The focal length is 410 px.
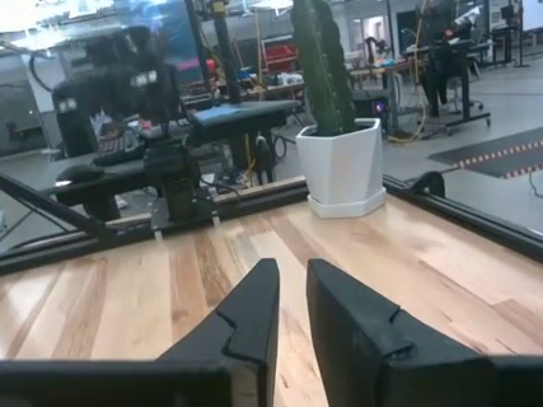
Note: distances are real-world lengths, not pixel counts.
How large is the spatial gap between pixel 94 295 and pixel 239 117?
2.310ft

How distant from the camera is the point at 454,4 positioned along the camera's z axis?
4.07m

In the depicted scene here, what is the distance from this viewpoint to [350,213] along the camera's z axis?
0.68m

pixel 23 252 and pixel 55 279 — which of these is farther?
pixel 23 252

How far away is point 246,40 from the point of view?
377.9 cm

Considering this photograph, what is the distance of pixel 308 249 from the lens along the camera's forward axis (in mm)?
591

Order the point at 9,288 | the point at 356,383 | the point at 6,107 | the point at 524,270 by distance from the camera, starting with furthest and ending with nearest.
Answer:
1. the point at 6,107
2. the point at 9,288
3. the point at 524,270
4. the point at 356,383

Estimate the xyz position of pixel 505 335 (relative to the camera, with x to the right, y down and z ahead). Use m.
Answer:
(0.201, 0.113, 0.365)

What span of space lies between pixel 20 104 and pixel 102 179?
287.1 centimetres

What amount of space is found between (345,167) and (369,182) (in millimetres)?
50

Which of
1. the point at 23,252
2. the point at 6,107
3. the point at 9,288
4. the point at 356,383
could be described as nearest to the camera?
the point at 356,383

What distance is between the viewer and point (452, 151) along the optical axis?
3815mm

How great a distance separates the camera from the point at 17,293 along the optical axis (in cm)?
60.7

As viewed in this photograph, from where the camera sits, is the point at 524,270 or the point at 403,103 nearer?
the point at 524,270

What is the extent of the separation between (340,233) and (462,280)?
0.664ft

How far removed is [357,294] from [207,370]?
53mm

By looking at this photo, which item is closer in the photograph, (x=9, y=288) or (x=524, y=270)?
(x=524, y=270)

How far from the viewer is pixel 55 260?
704mm

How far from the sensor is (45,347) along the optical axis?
45.6cm

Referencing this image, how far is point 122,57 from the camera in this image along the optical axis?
0.56 m

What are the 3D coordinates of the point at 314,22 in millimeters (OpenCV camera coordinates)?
(62, -262, 600)

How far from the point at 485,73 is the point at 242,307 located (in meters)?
6.79

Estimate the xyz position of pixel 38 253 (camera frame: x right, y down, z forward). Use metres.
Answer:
(-0.408, 0.088, 0.702)
